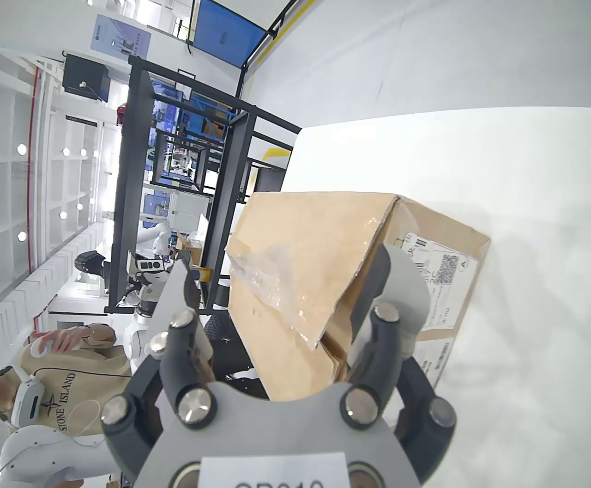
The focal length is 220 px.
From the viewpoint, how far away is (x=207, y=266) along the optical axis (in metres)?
1.030

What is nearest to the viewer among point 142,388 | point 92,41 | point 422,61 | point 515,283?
point 142,388

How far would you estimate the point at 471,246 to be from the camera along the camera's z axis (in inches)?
7.94

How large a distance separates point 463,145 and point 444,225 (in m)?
0.155

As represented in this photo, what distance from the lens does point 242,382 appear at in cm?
102.5

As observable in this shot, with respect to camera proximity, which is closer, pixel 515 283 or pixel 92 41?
pixel 515 283

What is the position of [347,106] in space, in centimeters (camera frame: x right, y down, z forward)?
(41.0, -93.7, 150.5)

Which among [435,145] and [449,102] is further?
[449,102]

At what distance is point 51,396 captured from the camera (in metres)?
0.699

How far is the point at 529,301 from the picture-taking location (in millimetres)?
186

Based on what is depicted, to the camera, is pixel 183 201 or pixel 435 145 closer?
pixel 435 145

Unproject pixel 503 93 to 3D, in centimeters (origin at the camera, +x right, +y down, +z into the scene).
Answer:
(78.9, -54.6, 72.7)

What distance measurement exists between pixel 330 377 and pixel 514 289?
0.640ft

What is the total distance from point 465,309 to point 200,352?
269 mm

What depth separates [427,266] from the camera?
177 mm

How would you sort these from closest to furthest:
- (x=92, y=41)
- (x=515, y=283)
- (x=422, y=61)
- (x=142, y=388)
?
(x=142, y=388) → (x=515, y=283) → (x=422, y=61) → (x=92, y=41)

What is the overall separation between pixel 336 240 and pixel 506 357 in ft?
0.662

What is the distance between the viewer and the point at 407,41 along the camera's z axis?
3.670ft

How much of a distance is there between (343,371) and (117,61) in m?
4.507

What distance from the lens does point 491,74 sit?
2.510 ft

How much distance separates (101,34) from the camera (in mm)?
2663

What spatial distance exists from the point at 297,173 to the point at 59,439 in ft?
2.665

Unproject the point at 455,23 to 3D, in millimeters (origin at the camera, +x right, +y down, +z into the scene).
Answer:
(764, -1003, 889)
